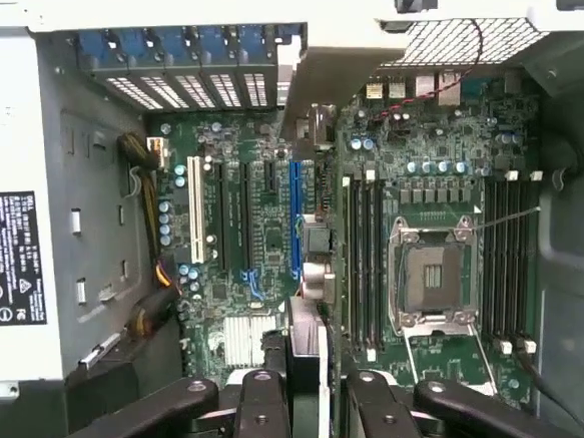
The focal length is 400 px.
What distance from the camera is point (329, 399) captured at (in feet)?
0.388

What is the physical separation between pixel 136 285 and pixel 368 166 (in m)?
0.206

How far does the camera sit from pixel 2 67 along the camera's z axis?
0.179 m

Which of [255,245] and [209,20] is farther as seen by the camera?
[255,245]

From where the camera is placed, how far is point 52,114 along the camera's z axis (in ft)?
0.629

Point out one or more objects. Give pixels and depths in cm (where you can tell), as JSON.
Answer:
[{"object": "gpu", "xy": [314, 277]}, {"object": "open CPU socket", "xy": [434, 277], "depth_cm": 33.9}]

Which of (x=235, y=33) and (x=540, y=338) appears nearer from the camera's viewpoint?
(x=235, y=33)

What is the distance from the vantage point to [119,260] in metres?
0.268

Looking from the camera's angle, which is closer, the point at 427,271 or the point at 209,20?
the point at 209,20

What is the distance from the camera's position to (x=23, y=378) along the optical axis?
187 mm

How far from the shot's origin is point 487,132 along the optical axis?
13.22 inches

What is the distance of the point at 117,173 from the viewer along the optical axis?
26.9cm

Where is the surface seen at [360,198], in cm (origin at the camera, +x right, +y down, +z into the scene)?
(5.7, -1.7, 33.2)

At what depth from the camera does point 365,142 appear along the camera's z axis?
0.324 metres

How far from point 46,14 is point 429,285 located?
1.041 feet

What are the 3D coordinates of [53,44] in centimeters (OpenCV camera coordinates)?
(-11.9, -8.7, 19.5)

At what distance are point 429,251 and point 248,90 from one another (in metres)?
0.197

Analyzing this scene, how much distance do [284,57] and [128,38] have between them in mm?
83
